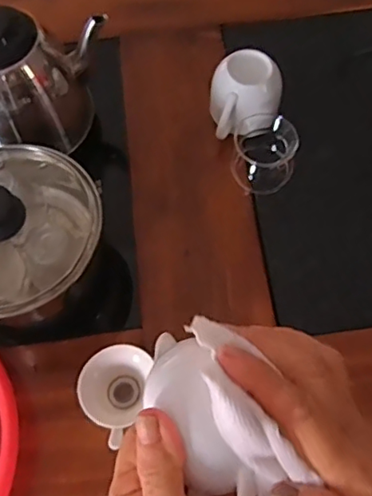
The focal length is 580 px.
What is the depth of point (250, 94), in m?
0.58
